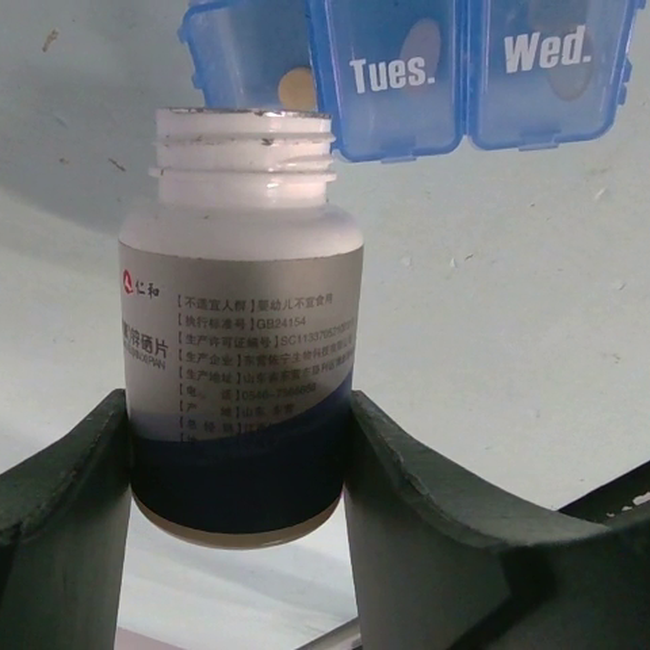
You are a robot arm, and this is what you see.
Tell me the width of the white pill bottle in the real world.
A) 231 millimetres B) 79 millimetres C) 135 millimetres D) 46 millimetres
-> D
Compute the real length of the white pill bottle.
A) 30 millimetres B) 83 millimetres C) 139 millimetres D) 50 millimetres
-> B
